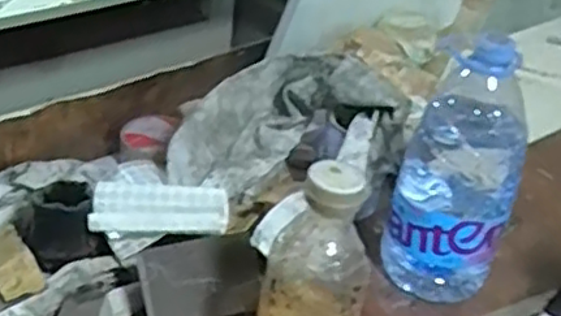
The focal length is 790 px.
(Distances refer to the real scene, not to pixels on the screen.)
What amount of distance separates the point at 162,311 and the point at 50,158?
0.839 ft

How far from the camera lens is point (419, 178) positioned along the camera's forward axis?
0.693 metres

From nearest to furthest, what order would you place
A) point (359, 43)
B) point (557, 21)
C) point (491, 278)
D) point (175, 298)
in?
point (175, 298) < point (491, 278) < point (359, 43) < point (557, 21)

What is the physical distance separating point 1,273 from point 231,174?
232 mm

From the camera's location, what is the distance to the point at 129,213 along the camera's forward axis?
0.703 m

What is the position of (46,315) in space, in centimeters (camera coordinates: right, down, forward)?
(-19.9, 13.4, 65.8)

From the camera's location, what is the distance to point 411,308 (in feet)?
2.398

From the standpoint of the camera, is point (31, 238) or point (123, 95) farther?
point (123, 95)

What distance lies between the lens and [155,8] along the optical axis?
1732 mm

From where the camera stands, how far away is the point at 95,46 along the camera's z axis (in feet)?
5.596

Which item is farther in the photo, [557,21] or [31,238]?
[557,21]

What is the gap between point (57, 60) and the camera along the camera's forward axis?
1.656m

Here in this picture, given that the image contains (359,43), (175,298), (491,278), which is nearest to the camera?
(175,298)

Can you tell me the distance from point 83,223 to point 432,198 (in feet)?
1.018

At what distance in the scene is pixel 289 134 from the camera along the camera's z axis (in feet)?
2.769

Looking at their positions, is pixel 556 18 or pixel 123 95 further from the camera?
pixel 556 18

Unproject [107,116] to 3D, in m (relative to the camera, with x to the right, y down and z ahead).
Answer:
(-0.187, -0.045, 0.841)

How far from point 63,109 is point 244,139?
188 millimetres

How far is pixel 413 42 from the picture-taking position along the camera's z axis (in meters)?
0.951

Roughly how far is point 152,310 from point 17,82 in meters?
1.070

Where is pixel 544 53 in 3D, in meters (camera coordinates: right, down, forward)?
(0.406, -0.160, 1.234)

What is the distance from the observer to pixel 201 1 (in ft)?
5.805

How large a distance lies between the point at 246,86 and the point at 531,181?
0.348 m
